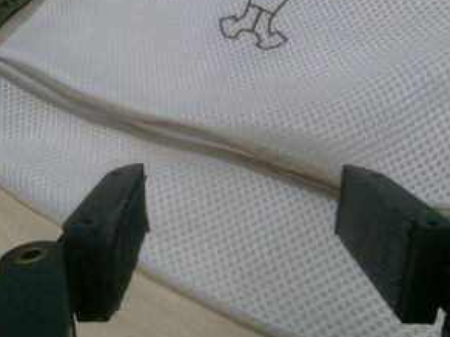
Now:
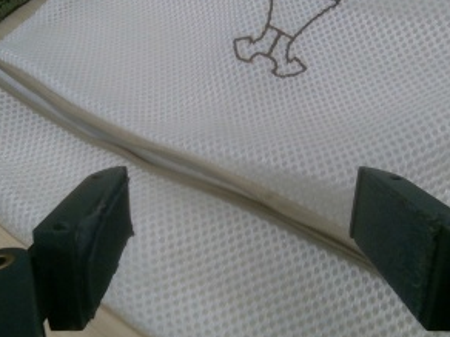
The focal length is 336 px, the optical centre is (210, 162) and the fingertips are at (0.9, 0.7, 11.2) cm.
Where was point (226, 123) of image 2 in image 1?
[218, 93]
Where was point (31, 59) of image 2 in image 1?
[35, 54]
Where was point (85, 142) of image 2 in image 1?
[91, 123]
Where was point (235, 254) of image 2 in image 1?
[234, 205]
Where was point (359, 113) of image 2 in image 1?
[338, 73]
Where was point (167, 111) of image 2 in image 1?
[164, 89]
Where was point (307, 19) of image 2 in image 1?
out of view
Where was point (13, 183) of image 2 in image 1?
[29, 164]
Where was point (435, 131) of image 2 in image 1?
[404, 80]
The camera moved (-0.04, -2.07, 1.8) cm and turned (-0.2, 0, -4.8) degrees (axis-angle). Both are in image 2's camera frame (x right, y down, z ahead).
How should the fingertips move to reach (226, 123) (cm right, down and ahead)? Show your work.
In image 1: (218, 93)
Lens distortion: small
With the camera's turn undone = (218, 93) rotated by (0.2, 0, 4.8) degrees = (224, 93)
Shift in y = 93 - 123 = -30 px
Pixels from centre = 93 - 162 = -69 px
Depth = (focal length * move down - pixels from centre * move ahead) / shift = (336 * (-2.07) - (-69) * 1.8) / (-30) = (-695.52 - (-124.2)) / (-30) = -571.32 / (-30) = 19.0 cm
Right of the camera = (x - centre x) * depth / focal length = (226 - 210) * 19.0 / 336 = 0.9 cm
Down from the camera = (y - centre y) * depth / focal length = (123 - 162) * 19.0 / 336 = -2.2 cm
Offset = (right, down, depth) - fingertips = (0.9, -2.2, 19.0) - (0.9, 0.7, 11.2) = (0.0, -2.9, 7.8) cm
Between the fingers? no
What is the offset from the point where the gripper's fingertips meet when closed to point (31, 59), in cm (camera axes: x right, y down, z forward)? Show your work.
In image 1: (35, 54)
Lens distortion: small
With the camera's turn undone = (35, 54) rotated by (0.2, 0, 4.8) degrees = (45, 38)
Shift in y = 38 - 59 = -21 px
Pixels from centre = 38 - 162 = -124 px
Depth = (focal length * move down - pixels from centre * move ahead) / shift = (336 * (-2.07) - (-124) * 1.8) / (-21) = (-695.52 - (-223.2)) / (-21) = -472.32 / (-21) = 22.5 cm
Right of the camera ~ -12.1 cm
Down from the camera ~ -7.0 cm
Offset = (right, down, depth) - fingertips = (-12.1, -7.0, 22.5) - (0.9, 0.7, 11.2) = (-13.0, -7.7, 11.3) cm
Between the fingers? no
